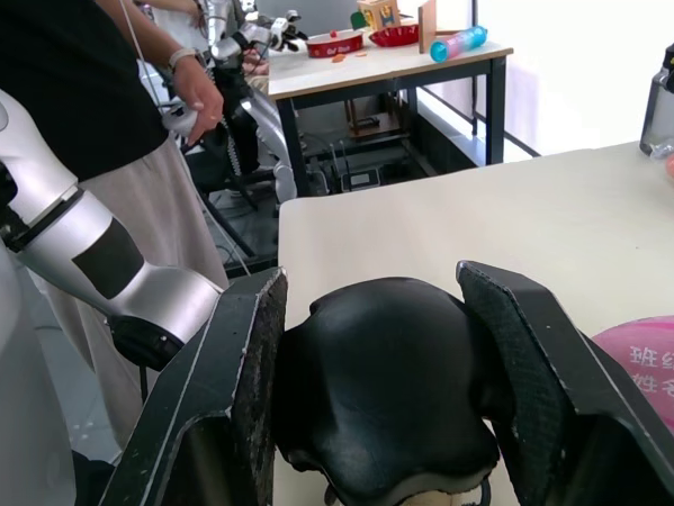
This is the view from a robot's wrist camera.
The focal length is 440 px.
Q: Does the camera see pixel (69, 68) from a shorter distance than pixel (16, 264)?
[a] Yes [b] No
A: [b] No
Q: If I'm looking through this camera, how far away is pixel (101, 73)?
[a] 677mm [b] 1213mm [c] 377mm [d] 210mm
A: [a] 677mm
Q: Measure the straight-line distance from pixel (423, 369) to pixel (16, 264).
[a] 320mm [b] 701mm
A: [a] 320mm
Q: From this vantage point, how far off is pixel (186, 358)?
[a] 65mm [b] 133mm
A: [a] 65mm
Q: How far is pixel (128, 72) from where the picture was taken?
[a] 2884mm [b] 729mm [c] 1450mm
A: [b] 729mm
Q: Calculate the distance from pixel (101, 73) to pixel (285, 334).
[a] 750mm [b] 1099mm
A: [a] 750mm
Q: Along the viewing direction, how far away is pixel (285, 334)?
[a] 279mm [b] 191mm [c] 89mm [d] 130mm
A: [c] 89mm
